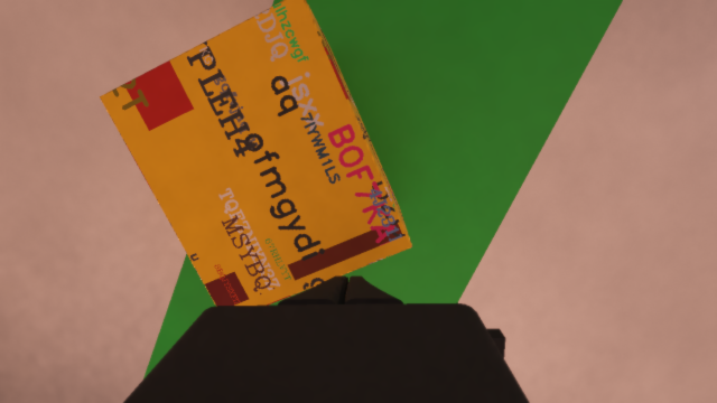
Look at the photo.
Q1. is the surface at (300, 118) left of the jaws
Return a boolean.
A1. True

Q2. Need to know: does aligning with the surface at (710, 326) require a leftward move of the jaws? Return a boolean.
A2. False

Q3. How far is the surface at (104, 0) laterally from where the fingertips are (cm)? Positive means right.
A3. -17.5

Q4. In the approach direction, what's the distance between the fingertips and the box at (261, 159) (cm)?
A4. 1.3

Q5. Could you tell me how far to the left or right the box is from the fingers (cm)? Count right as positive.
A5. -4.1

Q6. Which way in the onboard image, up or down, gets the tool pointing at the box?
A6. up

